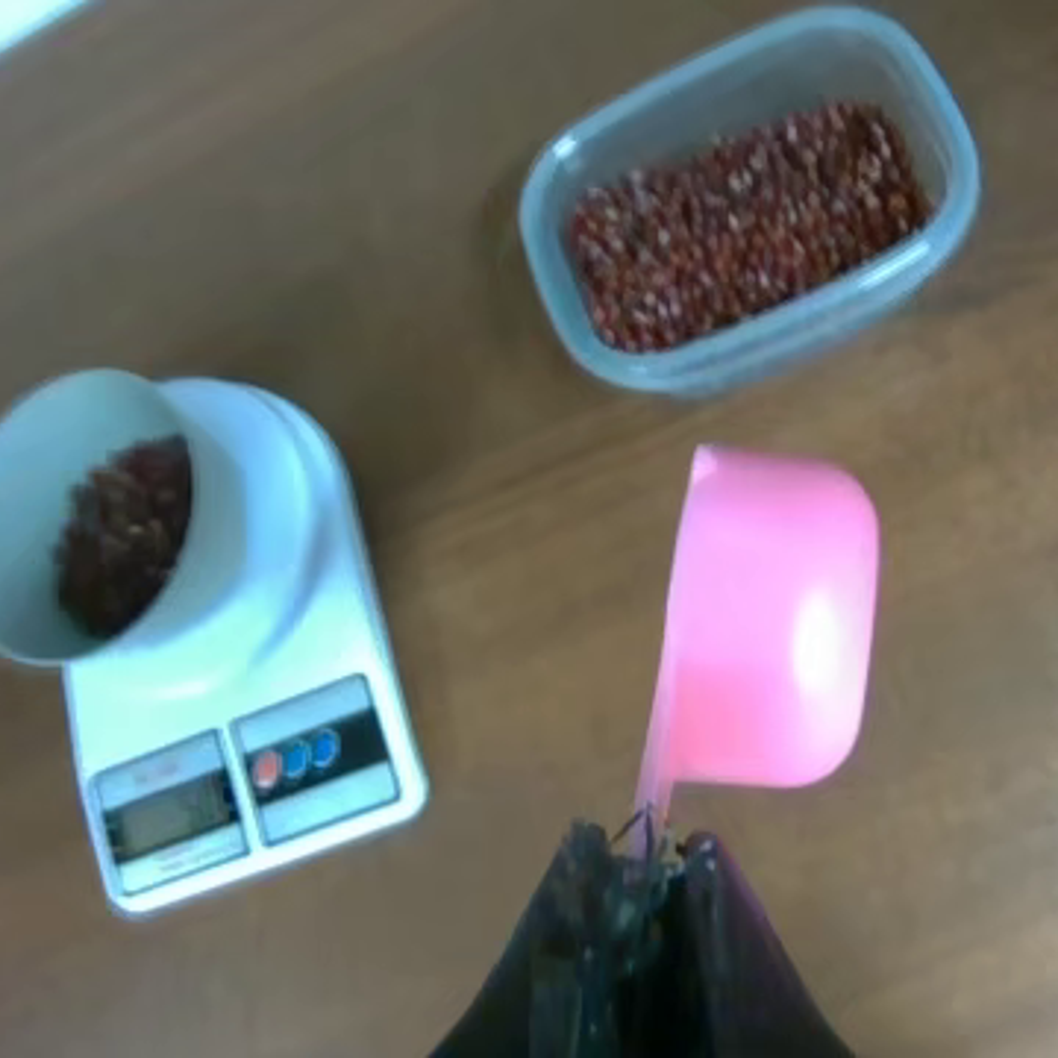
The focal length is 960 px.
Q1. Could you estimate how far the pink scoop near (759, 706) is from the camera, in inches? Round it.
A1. Roughly 4 inches

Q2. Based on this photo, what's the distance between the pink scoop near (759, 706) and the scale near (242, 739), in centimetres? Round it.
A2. Roughly 36 centimetres

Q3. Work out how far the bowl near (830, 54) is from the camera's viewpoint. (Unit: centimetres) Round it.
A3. Roughly 36 centimetres

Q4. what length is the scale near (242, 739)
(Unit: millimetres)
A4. Roughly 219 millimetres

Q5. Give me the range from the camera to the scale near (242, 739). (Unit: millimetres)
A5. Roughly 407 millimetres

